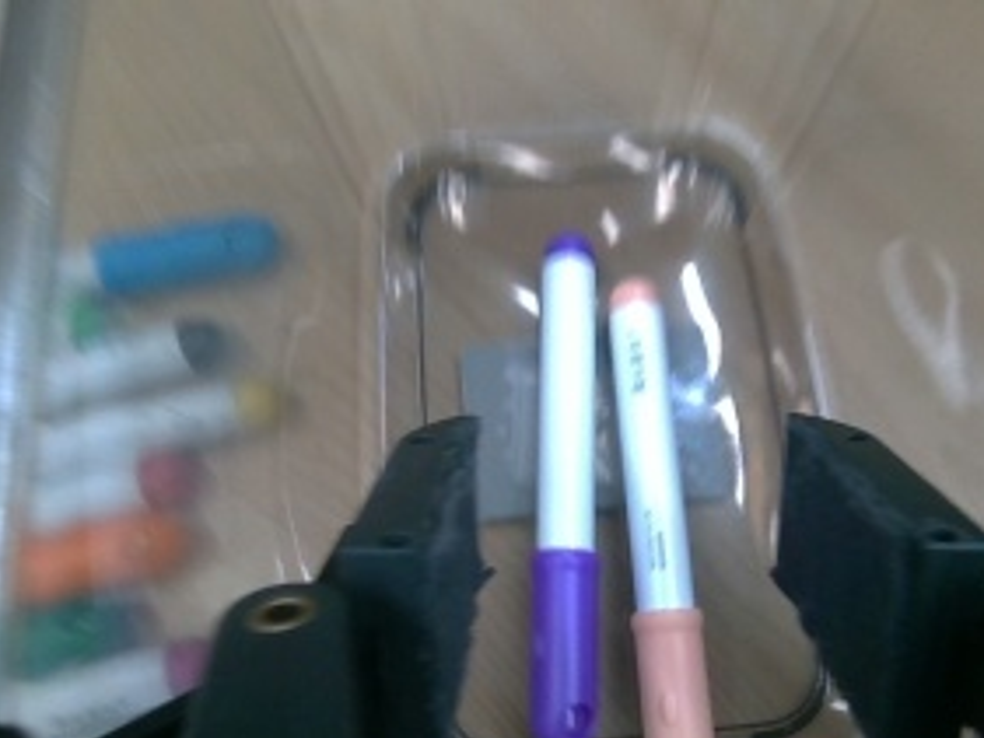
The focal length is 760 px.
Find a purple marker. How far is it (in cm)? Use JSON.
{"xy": [565, 564], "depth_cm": 18.2}
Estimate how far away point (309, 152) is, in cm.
23.8
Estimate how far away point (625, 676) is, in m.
0.19
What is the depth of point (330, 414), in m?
0.21
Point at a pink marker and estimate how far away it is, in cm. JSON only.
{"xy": [667, 617], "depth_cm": 18.2}
